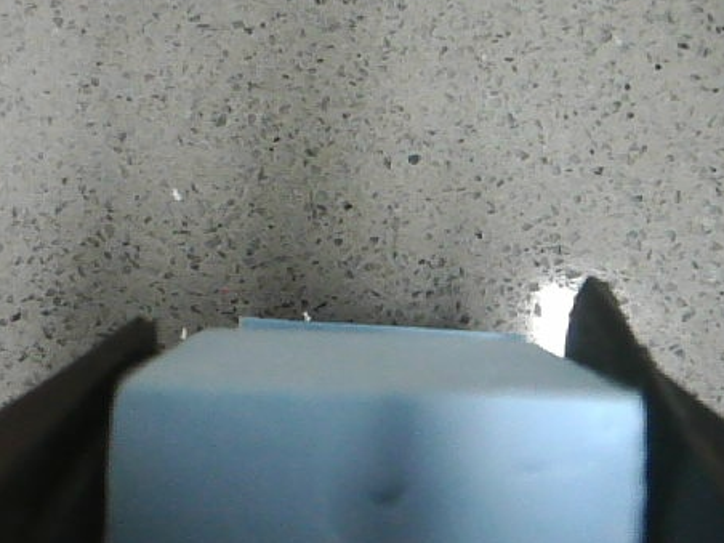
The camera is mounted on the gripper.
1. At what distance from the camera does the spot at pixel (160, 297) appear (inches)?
8.7 inches
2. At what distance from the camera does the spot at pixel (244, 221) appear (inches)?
8.8 inches
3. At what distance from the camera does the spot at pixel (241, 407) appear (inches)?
3.3 inches
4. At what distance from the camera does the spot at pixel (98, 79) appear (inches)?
9.1 inches
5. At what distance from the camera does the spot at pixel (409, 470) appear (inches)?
3.3 inches
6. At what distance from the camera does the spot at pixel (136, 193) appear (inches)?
8.9 inches
